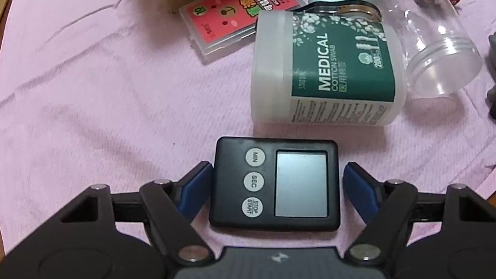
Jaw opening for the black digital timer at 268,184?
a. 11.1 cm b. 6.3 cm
b. 6.3 cm
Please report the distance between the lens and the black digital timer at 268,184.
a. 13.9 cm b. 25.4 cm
a. 13.9 cm
